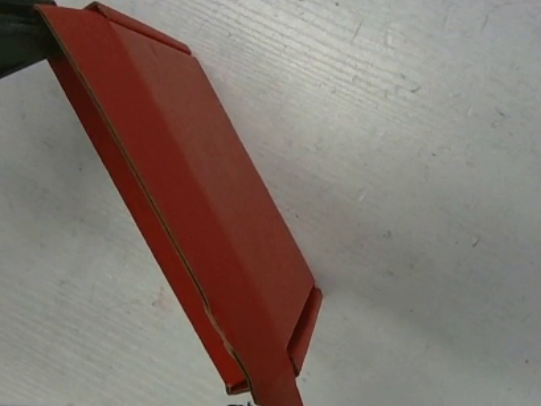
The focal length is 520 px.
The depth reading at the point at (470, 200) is 21.4 centimetres.
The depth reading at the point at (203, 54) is 22.5 centimetres.
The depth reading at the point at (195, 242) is 14.4 centimetres.
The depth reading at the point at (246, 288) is 15.2 centimetres.
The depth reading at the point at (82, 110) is 16.7 centimetres.
